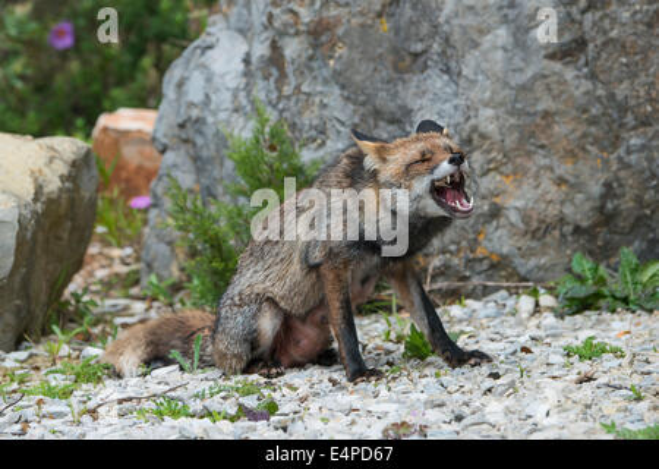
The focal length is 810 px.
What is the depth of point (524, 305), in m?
6.508
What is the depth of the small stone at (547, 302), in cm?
657.6
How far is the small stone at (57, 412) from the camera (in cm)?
461.7
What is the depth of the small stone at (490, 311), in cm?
656.6
